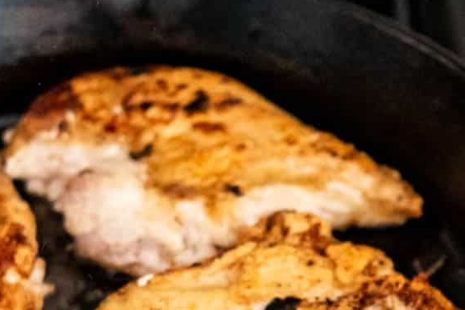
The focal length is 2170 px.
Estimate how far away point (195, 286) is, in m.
0.73
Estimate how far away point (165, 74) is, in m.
0.79
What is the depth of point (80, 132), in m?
0.78
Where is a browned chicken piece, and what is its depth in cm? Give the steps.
Pixel: (188, 168)
Endpoints: (7, 150), (416, 194)
Apparent size = √((416 - 7)² + (194 - 150)²) = 411 px
Actual size ≈ 14.5 cm
Distance from the camera = focal length · actual size / apparent size = 2170 · 14.5 / 411 = 76.6 cm
